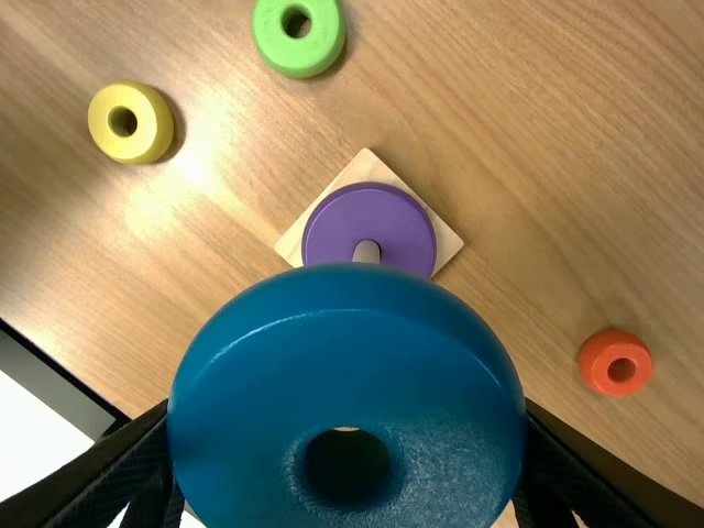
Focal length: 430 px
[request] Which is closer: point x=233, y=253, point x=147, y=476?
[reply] Point x=147, y=476
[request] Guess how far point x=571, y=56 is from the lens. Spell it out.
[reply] Twenty-four centimetres
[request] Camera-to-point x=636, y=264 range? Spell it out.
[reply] Twenty-seven centimetres
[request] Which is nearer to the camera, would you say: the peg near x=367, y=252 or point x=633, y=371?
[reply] The peg near x=367, y=252
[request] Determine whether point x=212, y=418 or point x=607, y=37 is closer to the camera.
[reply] Point x=212, y=418
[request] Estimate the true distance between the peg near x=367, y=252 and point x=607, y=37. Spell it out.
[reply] Nineteen centimetres
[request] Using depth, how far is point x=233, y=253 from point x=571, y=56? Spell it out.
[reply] Twenty-four centimetres
